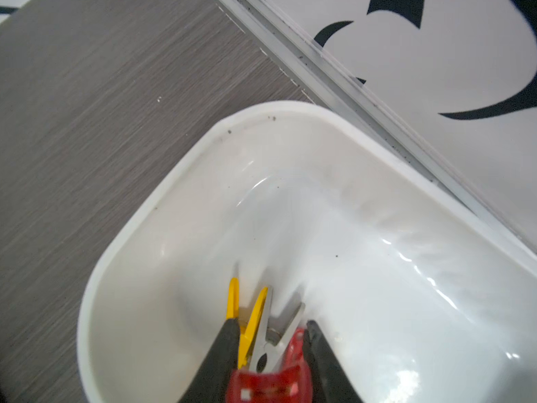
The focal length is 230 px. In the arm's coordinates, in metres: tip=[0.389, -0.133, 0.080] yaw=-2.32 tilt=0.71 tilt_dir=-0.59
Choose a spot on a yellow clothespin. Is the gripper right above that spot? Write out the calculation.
Yellow clothespin: at (253, 323)
Where the gripper would land: (291, 303)
Offset right in the picture ≈ -0.022 m
Offset up in the picture ≈ -0.009 m
Picture right, in the arm's axes = (cos(yaw), sin(yaw)) = (cos(-2.32), sin(-2.32)) = (-0.681, -0.732)
Picture up, in the arm's axes = (-sin(yaw), cos(yaw)) = (0.732, -0.681)
Move = offset right × picture right + offset up × picture up = -0.022 × (-0.681, -0.732) + (-0.009) × (0.732, -0.681) = (0.008, 0.022) m
New position = tip + move = (0.389, -0.133) + (0.008, 0.022) = (0.397, -0.111) m
Distance to move = √(0.008² + 0.022²) = 0.023 m
Lined up (within 0.02 m)? 0.023 ≥ 0.02, so no
